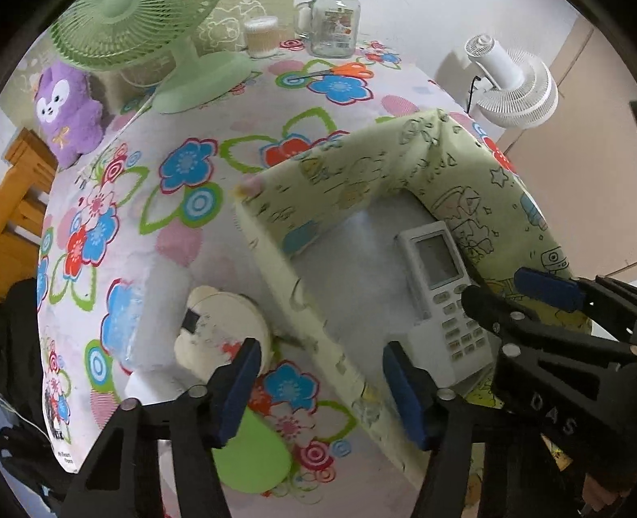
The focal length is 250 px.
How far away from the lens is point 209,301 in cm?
17.2

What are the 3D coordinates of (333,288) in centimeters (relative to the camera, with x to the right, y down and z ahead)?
(1.1, 2.2, 18.7)

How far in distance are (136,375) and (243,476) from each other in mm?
115

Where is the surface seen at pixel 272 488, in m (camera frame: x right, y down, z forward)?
(-0.039, 0.186, 0.137)

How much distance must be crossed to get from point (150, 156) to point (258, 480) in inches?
14.41

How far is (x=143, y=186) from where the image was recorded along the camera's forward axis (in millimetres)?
229

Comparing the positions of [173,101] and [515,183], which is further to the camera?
[173,101]

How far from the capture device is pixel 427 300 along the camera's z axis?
0.526ft

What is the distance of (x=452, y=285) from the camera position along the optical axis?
162 millimetres

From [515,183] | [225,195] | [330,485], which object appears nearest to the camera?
[515,183]

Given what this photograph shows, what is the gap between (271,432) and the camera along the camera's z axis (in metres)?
0.149

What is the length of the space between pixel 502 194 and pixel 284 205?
0.137 m

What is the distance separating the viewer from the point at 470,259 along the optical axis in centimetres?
17.6

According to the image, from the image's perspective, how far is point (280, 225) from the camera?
0.467 ft

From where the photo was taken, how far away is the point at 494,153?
254 millimetres

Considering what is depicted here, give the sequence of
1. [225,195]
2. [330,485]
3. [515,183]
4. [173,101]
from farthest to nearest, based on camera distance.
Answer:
1. [173,101]
2. [225,195]
3. [330,485]
4. [515,183]

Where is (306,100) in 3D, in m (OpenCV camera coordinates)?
(-0.015, -0.201, 0.269)

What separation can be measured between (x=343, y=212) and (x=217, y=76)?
30.4cm

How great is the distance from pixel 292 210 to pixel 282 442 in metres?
0.163

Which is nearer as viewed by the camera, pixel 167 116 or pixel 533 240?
pixel 533 240

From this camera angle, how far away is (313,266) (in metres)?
0.192

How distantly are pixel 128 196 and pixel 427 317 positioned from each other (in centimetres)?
33.2
